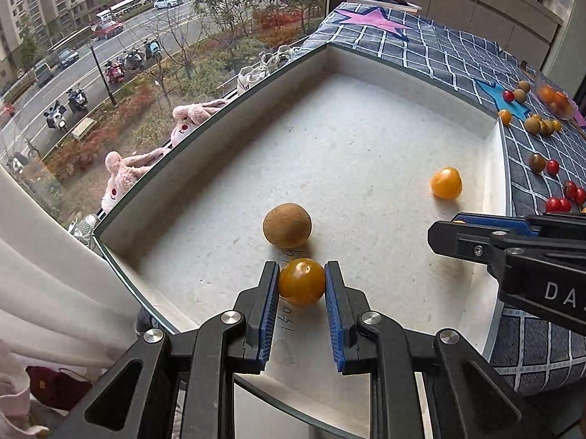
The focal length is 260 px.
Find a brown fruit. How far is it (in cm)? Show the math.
Location: (286, 225)
Opposite edges: (262, 228), (312, 224)
Size in the image = √((312 - 262)² + (228 - 224)²) = 50 px
Physical size ≈ 2.6 cm
Depth = focal length · physical size / size in the image = 260 · 2.6 / 50 = 13.5 cm
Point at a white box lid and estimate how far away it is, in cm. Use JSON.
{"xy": [299, 148], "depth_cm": 18.8}
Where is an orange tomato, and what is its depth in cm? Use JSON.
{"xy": [446, 182], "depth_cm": 15.6}
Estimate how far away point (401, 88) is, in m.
0.24
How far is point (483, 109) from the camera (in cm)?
20.9
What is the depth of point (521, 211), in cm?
17.1
